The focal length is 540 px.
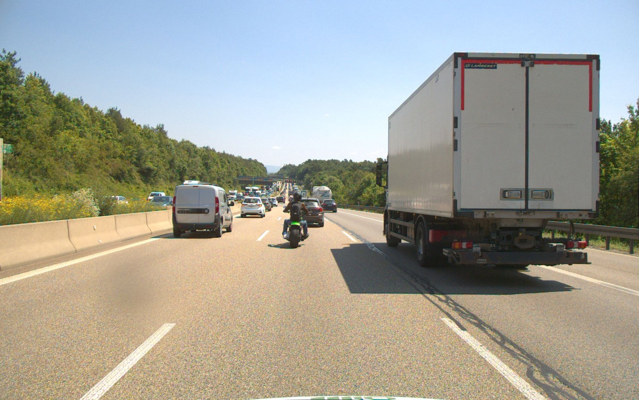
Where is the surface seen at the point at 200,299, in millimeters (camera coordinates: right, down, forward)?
(-1844, 1446, 7984)

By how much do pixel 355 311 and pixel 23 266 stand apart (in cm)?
790

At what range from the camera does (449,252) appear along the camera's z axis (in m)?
11.2

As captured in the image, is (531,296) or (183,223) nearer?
(531,296)

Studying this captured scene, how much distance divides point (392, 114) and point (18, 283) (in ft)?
35.4

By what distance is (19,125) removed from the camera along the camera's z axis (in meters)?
58.2

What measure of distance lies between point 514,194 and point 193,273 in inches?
242

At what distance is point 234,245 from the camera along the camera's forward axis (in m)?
16.7

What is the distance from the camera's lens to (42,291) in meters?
8.55

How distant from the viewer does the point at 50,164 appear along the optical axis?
69.9 metres

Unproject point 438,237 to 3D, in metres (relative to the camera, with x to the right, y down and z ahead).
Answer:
(2.31, 0.79, 10.92)

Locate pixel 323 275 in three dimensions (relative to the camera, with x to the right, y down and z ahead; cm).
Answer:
(-2, 148, 1059)

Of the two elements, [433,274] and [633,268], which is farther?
[633,268]

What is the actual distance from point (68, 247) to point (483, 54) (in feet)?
35.7

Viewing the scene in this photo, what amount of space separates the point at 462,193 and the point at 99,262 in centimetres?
836

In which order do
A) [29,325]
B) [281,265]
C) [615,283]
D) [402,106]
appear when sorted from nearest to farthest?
1. [29,325]
2. [615,283]
3. [281,265]
4. [402,106]

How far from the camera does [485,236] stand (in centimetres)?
925

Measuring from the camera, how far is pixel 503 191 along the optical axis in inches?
352

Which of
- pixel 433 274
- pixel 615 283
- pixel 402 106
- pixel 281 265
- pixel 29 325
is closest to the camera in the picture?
pixel 29 325

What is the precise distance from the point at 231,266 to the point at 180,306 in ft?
14.1

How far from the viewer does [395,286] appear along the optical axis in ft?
30.8

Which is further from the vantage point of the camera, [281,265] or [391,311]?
[281,265]

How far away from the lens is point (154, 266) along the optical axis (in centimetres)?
1160
